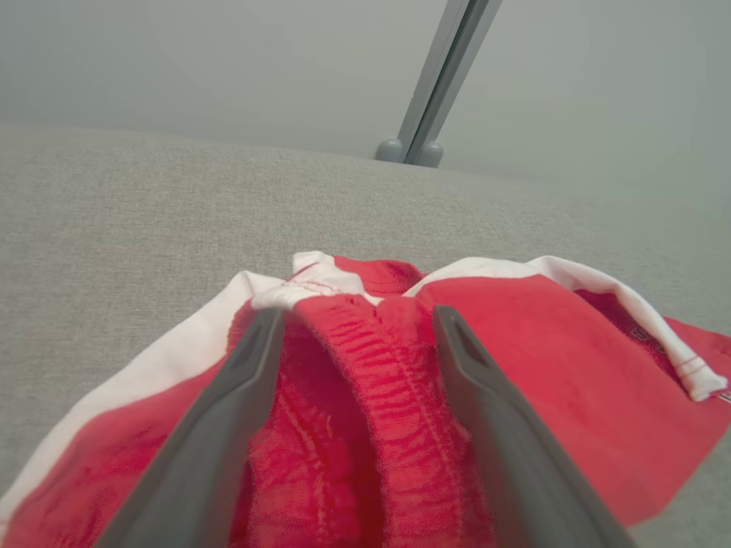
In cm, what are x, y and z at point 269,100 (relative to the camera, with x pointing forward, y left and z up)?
(49.7, 12.9, 23.2)

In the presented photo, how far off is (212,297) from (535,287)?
145 mm

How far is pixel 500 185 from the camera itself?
1.100 feet

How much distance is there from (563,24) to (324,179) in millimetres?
474

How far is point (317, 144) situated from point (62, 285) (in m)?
0.464

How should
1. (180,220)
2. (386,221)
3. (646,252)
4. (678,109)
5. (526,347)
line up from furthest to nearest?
(678,109)
(646,252)
(386,221)
(180,220)
(526,347)

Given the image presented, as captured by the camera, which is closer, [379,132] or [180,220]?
[180,220]

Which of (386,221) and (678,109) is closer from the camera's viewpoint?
(386,221)

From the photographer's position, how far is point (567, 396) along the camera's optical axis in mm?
139

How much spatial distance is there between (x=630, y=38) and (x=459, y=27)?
0.866 feet

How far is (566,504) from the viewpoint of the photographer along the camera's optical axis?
5.5 centimetres

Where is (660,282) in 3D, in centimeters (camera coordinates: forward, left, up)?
(27.6, -21.8, -0.7)

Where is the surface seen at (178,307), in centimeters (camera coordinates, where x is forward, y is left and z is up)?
(15.7, 7.8, -1.4)

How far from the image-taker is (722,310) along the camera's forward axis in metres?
0.275

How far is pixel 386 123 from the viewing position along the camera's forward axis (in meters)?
0.567

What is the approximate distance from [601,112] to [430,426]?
734 mm

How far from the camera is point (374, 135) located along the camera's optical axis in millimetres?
578

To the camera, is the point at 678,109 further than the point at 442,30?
Yes

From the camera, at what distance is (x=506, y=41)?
50.7 cm

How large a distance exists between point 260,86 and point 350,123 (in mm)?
137

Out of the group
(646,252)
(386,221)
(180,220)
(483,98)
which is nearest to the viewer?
(180,220)

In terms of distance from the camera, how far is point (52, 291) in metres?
0.148

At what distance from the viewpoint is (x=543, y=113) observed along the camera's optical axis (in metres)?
0.609
